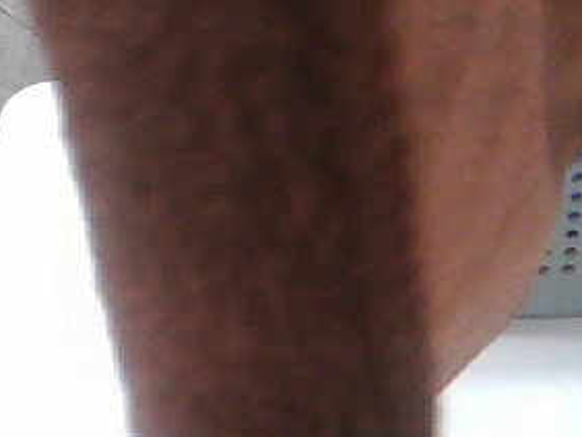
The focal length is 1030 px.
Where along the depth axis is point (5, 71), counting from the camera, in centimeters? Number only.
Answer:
179.4
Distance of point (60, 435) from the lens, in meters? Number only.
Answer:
0.419
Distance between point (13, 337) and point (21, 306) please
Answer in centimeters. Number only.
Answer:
1.9
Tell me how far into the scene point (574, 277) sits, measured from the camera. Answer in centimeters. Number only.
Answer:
42.4
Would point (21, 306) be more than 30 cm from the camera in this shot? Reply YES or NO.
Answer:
YES
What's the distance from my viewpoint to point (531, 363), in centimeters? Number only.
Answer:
42.0
